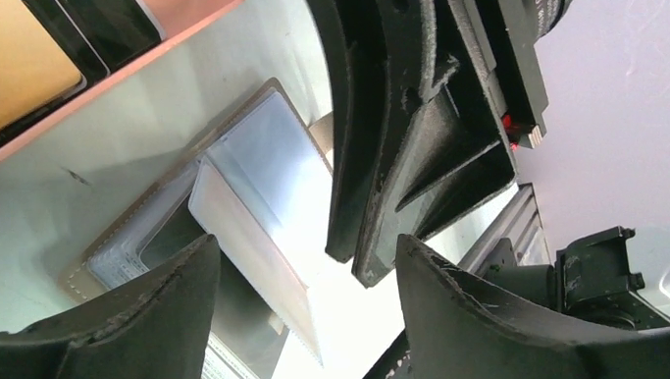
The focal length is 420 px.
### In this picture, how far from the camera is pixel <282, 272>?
210 mm or so.

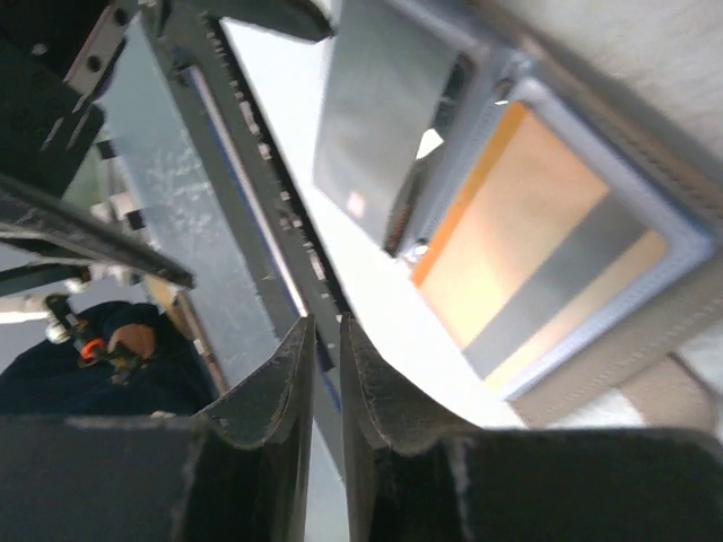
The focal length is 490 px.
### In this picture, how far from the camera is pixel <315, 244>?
285 mm or so.

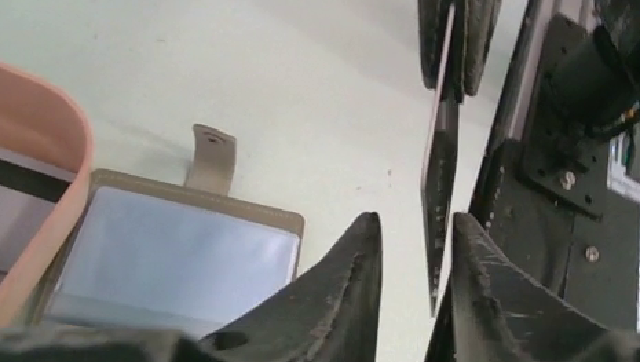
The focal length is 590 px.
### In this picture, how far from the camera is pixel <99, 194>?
292 mm or so.

